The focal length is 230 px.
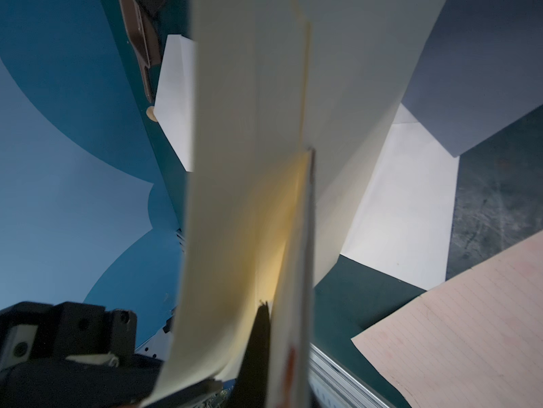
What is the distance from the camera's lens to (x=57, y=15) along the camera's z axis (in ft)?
1.452

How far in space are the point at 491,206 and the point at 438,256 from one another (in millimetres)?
50

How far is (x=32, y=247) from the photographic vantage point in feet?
1.700

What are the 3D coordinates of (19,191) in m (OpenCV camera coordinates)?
(-0.544, -0.024, 0.479)

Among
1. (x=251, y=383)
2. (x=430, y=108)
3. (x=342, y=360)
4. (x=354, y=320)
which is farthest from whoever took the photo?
(x=342, y=360)

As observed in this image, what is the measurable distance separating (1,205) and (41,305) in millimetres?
559

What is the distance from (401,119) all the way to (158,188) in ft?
2.177

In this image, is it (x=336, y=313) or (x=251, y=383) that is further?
(x=336, y=313)

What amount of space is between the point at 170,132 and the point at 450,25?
1.263 ft

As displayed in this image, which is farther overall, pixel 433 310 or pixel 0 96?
pixel 0 96

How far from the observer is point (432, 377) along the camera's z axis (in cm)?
22.6

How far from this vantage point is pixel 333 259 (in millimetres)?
254

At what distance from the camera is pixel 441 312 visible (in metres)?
0.193

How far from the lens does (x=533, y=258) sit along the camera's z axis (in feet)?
0.455

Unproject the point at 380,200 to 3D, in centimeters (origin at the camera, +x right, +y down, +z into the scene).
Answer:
(8.9, -0.3, 19.0)

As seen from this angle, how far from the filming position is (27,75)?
44.3 cm

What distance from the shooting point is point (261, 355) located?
0.241 ft
